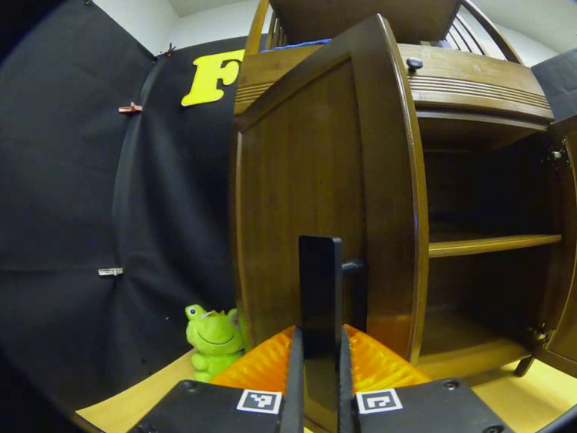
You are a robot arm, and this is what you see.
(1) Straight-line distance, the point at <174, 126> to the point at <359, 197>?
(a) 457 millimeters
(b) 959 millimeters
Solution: b
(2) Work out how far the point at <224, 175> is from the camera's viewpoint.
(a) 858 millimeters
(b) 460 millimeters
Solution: a
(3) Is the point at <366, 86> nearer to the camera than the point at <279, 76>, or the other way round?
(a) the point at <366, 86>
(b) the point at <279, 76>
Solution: a
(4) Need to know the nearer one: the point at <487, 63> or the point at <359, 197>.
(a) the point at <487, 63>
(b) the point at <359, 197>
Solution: b
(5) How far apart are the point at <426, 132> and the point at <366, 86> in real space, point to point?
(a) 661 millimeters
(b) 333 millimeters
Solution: b
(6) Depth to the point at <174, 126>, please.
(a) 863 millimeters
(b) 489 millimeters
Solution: a
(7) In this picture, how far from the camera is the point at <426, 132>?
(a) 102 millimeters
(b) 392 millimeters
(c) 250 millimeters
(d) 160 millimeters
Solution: b
